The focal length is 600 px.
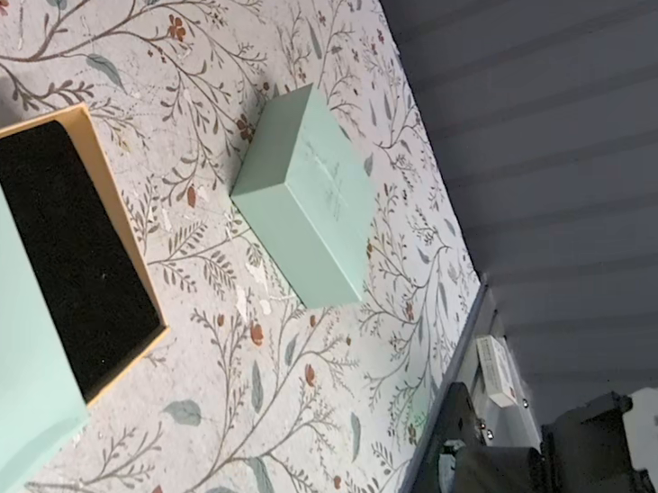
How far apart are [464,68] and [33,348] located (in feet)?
2.08

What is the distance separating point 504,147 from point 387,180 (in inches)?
8.35

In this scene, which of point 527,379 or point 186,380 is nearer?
point 186,380

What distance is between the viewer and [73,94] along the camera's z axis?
24.4 centimetres

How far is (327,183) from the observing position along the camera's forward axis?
1.242 ft

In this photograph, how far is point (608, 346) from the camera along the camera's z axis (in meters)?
0.79

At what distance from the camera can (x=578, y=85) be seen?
697 millimetres

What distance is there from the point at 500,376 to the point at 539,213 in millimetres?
175

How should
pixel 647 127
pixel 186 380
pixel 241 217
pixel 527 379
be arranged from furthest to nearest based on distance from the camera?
pixel 527 379 → pixel 647 127 → pixel 241 217 → pixel 186 380

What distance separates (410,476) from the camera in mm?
489

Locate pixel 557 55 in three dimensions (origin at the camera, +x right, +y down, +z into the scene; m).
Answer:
(0.220, -0.188, 0.691)

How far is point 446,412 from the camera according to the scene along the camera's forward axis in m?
0.57

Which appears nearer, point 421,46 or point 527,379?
point 421,46

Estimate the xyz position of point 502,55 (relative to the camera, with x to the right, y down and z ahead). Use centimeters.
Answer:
(17.4, -19.4, 70.4)

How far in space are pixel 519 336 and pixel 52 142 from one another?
70.4 centimetres

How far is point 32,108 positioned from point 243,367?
0.17m

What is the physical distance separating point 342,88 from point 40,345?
1.340ft

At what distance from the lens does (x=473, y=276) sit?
75.3 cm

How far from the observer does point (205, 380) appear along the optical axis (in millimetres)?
297

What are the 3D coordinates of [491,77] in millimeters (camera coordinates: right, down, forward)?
(165, -175, 716)

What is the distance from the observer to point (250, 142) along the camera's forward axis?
0.38 m

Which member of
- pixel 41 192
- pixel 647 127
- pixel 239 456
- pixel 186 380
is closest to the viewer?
pixel 41 192

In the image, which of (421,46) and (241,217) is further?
(421,46)
